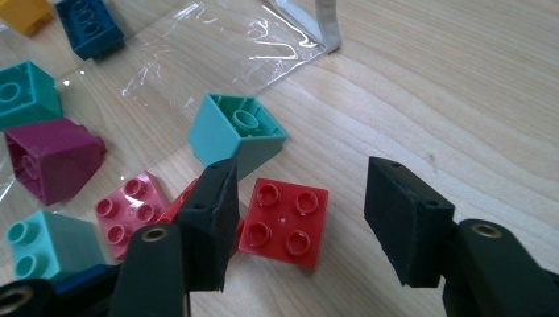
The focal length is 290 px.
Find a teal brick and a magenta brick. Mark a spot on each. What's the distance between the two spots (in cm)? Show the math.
Teal brick: pixel (235, 131), depth ≈ 12.2 cm
Magenta brick: pixel (54, 151), depth ≈ 13.7 cm
Gap across the image ≈ 9.0 cm
Depth gap = 13.7 − 12.2 = 1.5 cm
Total distance = √(gap across the image² + depth gap²) = √(9.0² + 1.5²) = 9.1 cm
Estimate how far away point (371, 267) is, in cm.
12.1
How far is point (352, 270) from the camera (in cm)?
12.1
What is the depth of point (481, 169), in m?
0.129
